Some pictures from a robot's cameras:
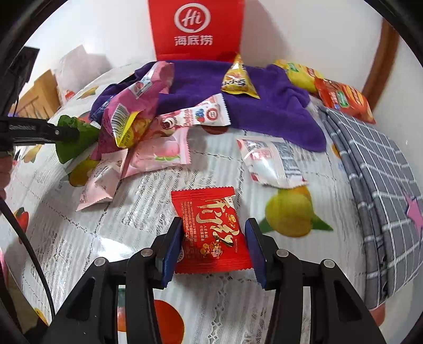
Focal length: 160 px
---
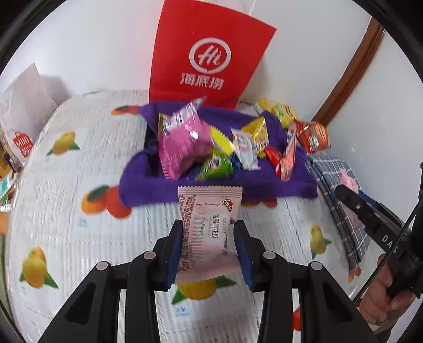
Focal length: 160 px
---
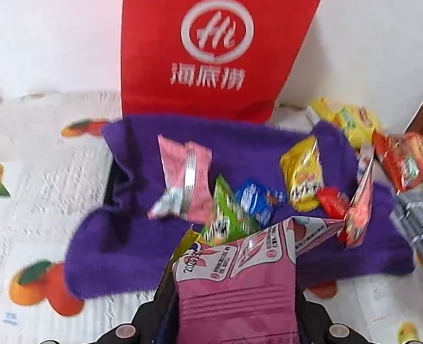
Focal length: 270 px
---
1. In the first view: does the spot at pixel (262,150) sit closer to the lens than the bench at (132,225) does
No.
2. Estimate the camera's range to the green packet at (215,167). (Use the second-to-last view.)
218 mm.
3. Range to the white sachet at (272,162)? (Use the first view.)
157 mm.
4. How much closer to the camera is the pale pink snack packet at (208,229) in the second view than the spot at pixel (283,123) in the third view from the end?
76 mm.
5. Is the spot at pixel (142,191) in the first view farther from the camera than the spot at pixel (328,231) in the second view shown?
No.
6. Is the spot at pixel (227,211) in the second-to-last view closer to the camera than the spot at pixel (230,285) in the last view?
No.
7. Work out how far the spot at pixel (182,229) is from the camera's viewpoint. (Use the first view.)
102 mm.
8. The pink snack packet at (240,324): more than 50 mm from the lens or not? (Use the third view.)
Yes.
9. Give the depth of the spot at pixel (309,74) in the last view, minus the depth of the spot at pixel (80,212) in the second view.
303 mm.
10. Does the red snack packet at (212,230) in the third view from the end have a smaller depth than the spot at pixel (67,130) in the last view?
Yes.
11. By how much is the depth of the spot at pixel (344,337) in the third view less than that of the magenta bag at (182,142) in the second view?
136 mm.
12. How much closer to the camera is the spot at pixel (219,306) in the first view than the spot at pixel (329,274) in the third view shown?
137 mm.
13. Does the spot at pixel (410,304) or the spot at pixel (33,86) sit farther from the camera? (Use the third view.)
The spot at pixel (33,86).
